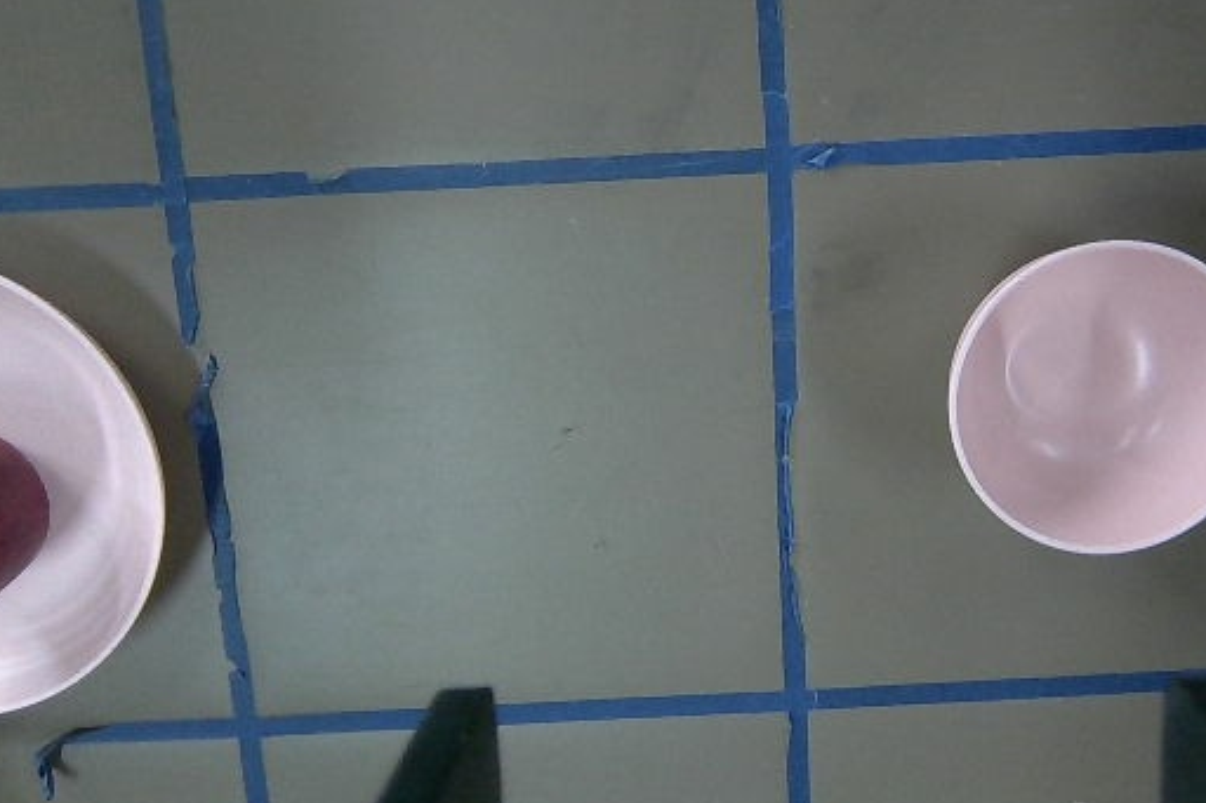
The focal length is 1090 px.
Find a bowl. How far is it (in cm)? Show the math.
Pixel: (1110, 368)
Edge pixels: (1110, 241), (1110, 552)
Size in pixels = 552 - 241 = 311 px
Actual size: about 11.8 cm
Depth = focal length * actual size / size in pixels = 1090 * 11.8 / 311 = 41.4 cm
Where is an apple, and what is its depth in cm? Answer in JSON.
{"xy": [17, 516], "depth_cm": 43.5}
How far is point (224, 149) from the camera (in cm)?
43.5
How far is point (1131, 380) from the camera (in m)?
0.451
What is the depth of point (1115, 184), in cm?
44.4
